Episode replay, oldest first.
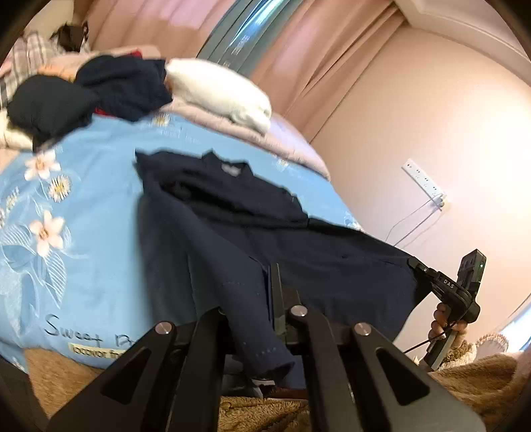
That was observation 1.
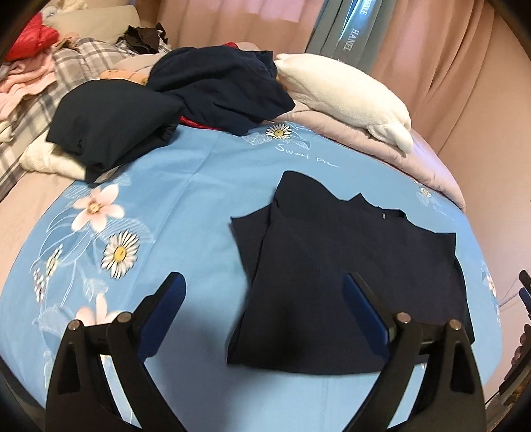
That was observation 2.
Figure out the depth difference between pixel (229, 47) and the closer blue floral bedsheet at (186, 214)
3.7 inches
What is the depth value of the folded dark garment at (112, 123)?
9.9 inches
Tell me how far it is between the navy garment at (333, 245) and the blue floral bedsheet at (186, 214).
9.1 inches
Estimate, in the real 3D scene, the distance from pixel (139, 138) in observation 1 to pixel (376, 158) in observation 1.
59.3 inches
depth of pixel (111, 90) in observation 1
17.2 inches
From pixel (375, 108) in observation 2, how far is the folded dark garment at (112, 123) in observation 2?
28.1 inches
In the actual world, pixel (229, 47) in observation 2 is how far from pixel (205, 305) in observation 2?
22.4 inches
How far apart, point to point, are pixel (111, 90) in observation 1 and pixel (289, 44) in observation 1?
53.2 inches
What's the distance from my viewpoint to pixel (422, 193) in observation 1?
41.2 inches
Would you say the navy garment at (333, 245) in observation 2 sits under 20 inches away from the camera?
Yes
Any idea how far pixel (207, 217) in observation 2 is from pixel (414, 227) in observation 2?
17.5 inches
